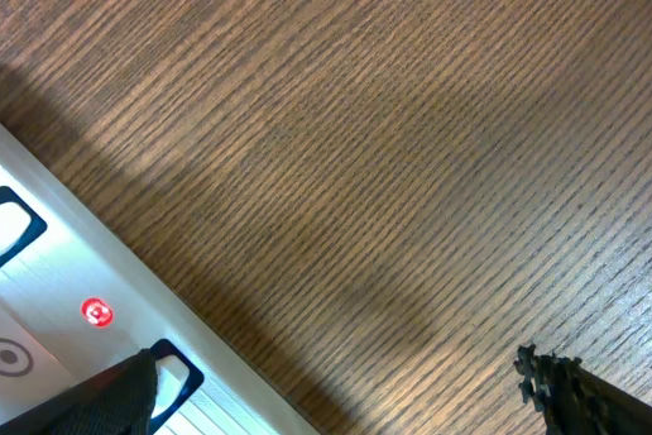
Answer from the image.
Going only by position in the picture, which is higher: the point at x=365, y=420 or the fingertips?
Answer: The fingertips are higher in the picture.
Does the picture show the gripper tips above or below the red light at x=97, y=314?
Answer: In the picture, the gripper tips are below the red light at x=97, y=314.
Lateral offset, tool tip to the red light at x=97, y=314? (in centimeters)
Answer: About 6.1 cm left, I think.
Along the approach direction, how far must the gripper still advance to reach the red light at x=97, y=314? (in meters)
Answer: About 0.010 m, forward only.
